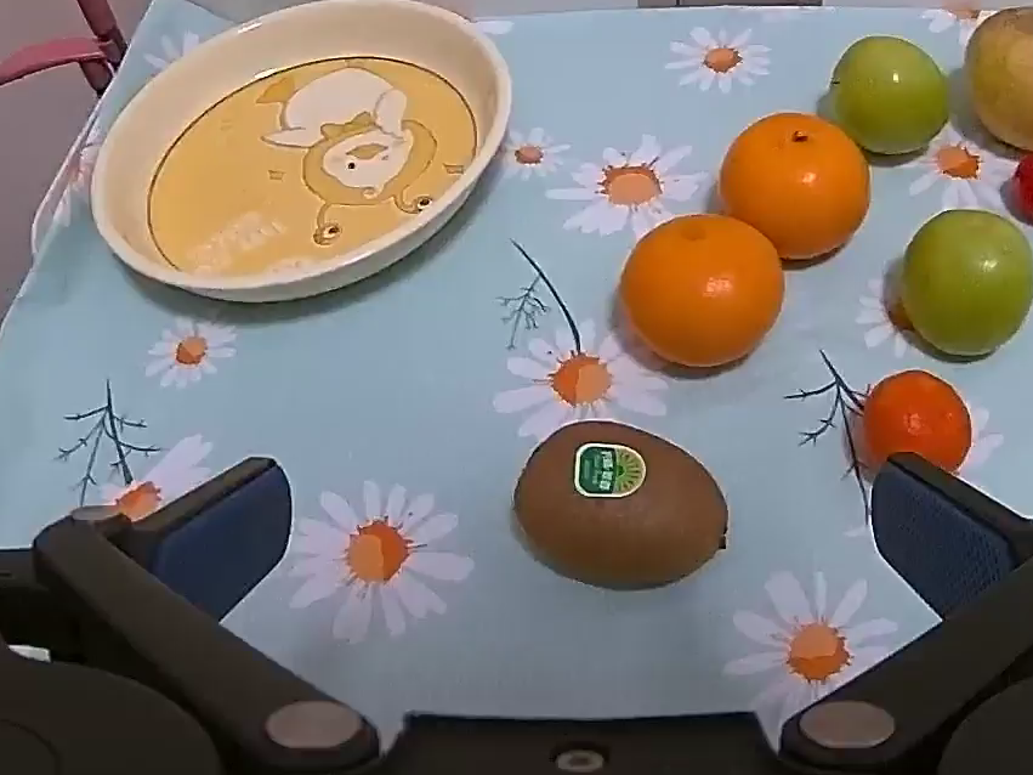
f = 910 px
Prompt: If the photo is rotated 90 degrees clockwise, which ends up farther left: the kiwi or the orange at <703, 279>?
Response: the kiwi

Prompt: If the photo is cropped starting at the upper edge, would the orange at <703, 279> be removed before the kiwi?
Response: yes

